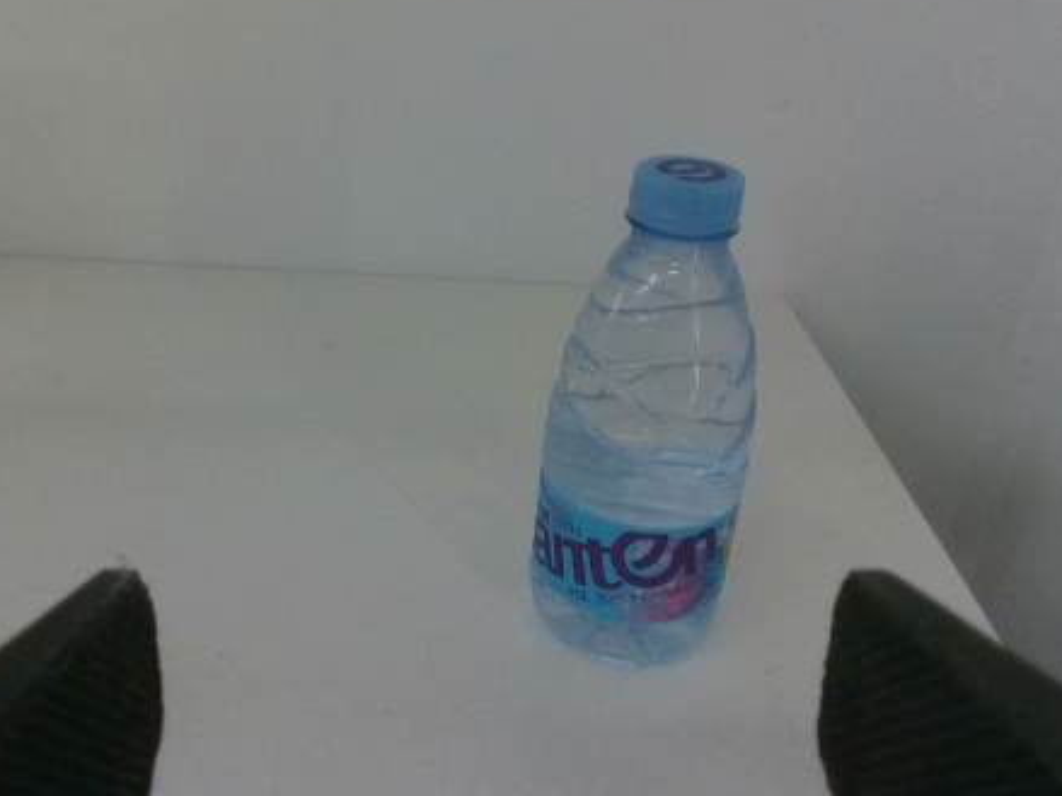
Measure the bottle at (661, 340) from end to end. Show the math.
True size ≈ 16.8 cm
Edges: (614, 661), (689, 158)
Size in the image = √((689 − 614)² + (661 − 158)²) = 509 px
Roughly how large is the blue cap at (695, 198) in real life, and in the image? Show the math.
True size ≈ 3.0 cm
Edges: (631, 187), (738, 206)
Size in the image = √((738 − 631)² + (206 − 187)²) = 109 px
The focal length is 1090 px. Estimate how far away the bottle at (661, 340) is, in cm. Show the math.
Depth = focal length × true size / size in the image = 1090 × 16.8 / 509 = 36.0 cm
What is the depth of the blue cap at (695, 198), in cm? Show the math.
Depth = focal length × true size / size in the image = 1090 × 3.0 / 109 = 30.0 cm
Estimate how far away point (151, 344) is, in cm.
56.0
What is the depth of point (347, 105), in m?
0.62
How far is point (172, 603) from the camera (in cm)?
38.8
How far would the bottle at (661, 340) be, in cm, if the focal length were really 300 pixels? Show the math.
Depth = focal length × true size / size in the image = 300 × 16.8 / 509 = 9.9 cm
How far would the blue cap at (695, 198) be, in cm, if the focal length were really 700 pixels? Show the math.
Depth = focal length × true size / size in the image = 700 × 3.0 / 109 = 19.3 cm
